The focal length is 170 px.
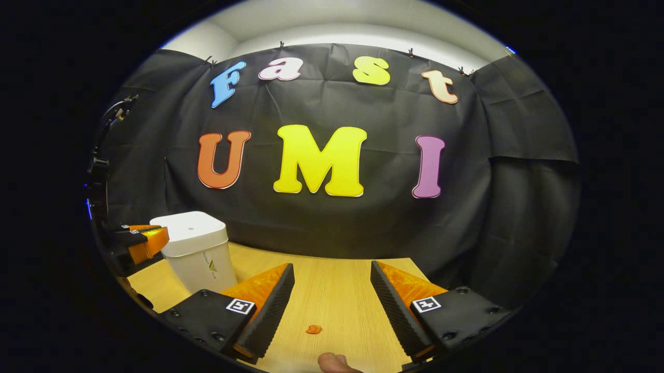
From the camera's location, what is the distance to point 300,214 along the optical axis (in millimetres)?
675

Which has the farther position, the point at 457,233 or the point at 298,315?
the point at 457,233

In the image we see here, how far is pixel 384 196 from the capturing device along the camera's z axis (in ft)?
2.15

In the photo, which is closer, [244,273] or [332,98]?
[244,273]

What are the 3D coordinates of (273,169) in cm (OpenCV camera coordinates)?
(-24.8, -10.4, 65.8)

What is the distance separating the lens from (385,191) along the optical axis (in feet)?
2.15

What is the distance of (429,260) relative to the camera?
687 millimetres

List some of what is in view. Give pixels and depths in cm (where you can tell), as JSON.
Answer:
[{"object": "counter", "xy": [332, 296], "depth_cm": 46.0}, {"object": "booth wall", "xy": [492, 171]}, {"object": "small orange paper scrap", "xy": [313, 328]}]

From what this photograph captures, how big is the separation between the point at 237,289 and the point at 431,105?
1.02 m

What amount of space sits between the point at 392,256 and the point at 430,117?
808 mm

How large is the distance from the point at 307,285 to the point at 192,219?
460 millimetres

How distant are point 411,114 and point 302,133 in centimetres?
52.7

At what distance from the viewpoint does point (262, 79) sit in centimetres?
63.8

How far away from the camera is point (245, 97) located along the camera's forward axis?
631 mm

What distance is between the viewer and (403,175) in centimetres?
64.5

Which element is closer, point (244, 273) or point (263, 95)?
point (244, 273)

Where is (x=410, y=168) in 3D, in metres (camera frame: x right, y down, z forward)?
(0.325, -0.110, 0.642)

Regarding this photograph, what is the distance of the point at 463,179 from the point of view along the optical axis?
0.64 metres
